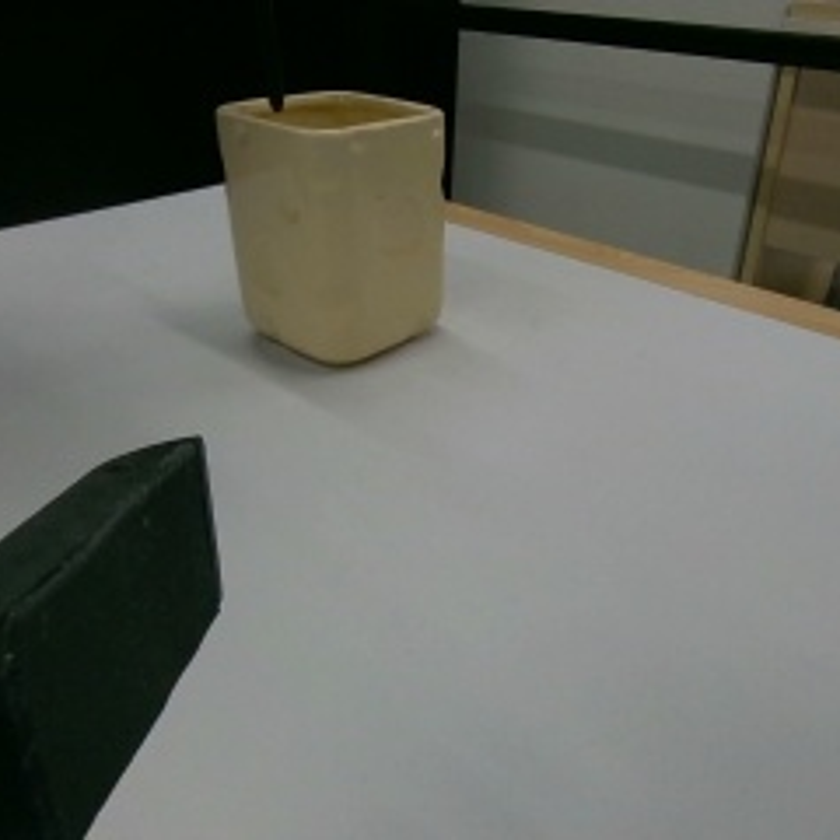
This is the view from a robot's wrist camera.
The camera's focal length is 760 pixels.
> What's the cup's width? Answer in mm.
97 mm
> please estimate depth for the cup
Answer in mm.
306 mm
